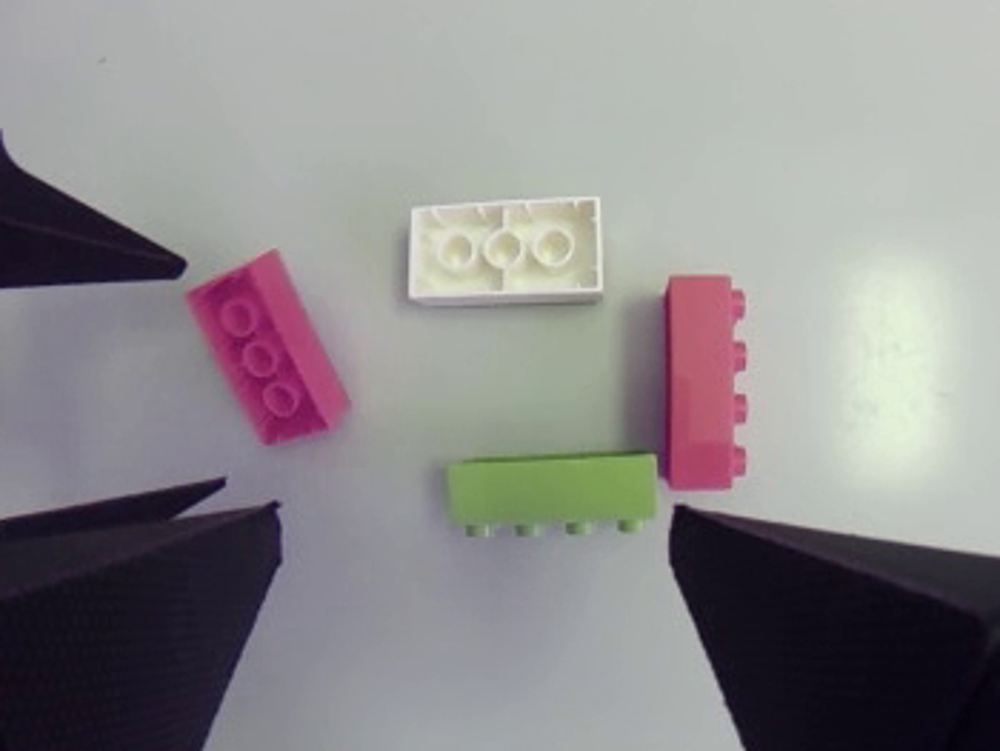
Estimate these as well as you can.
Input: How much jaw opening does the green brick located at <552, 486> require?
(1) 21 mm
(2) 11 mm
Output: (1) 21 mm
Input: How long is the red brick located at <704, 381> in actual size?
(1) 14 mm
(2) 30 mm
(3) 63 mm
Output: (3) 63 mm
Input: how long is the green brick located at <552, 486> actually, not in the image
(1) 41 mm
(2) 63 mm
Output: (2) 63 mm
